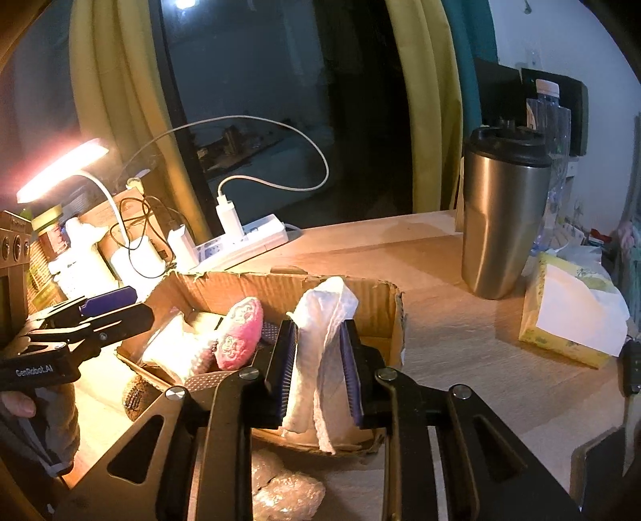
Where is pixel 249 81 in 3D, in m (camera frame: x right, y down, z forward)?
(-0.193, -0.517, 0.551)

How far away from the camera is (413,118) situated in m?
0.614

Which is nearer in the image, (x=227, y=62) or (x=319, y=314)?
(x=319, y=314)

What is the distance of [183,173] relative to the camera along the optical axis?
1.437ft

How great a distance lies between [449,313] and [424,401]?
19.0cm

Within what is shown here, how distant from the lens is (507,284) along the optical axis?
0.656 feet

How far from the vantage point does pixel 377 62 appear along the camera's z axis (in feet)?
1.935

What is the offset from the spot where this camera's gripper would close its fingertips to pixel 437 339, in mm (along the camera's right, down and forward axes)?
(113, 36, 76)

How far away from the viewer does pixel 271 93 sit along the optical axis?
1.940 feet

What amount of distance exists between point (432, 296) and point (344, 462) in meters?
0.188

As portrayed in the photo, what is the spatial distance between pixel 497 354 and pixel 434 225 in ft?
0.756

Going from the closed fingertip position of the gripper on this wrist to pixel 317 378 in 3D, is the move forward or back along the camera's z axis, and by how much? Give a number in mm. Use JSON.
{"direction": "back", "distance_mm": 23}

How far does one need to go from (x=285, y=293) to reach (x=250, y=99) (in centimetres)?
63.0

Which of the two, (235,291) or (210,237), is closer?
(235,291)

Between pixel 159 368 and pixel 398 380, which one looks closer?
pixel 398 380

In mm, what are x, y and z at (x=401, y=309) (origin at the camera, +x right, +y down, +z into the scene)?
(59, 33, 161)

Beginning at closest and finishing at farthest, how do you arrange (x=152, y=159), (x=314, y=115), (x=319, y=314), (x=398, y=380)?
(x=398, y=380)
(x=319, y=314)
(x=152, y=159)
(x=314, y=115)

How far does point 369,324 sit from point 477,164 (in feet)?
0.550

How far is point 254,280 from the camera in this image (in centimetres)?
22.9

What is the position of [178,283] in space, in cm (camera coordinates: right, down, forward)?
(-17.0, 2.6, 27.2)

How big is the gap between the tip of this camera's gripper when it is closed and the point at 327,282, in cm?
3.1

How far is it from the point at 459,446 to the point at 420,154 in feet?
2.605

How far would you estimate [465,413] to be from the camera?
5.1 cm

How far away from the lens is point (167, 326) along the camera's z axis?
23.8 cm

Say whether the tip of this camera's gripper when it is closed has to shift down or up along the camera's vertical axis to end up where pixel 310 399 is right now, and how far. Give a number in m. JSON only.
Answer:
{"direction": "down", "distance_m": 0.025}

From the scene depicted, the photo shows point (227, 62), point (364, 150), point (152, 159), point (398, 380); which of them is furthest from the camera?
point (364, 150)

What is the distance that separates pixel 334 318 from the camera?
0.115 meters
